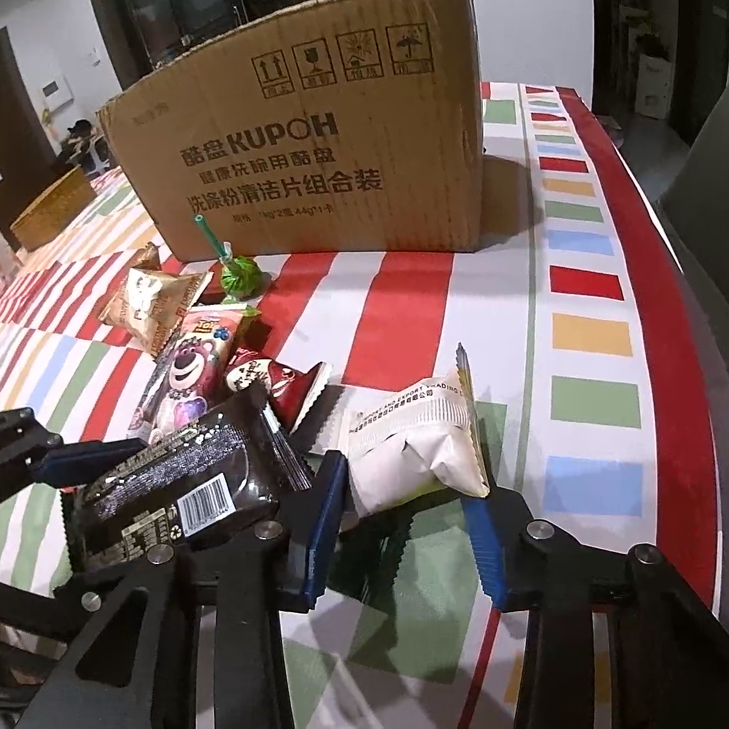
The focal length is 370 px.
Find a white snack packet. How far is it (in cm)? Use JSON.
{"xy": [422, 445], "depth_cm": 10.0}
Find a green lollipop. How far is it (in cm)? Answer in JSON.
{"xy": [241, 276], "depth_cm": 20.3}
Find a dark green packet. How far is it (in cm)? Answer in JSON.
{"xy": [380, 554], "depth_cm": 12.2}
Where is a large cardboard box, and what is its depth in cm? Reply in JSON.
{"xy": [307, 167], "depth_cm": 17.3}
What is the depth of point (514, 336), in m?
0.170
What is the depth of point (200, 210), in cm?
20.8
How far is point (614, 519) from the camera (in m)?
0.114
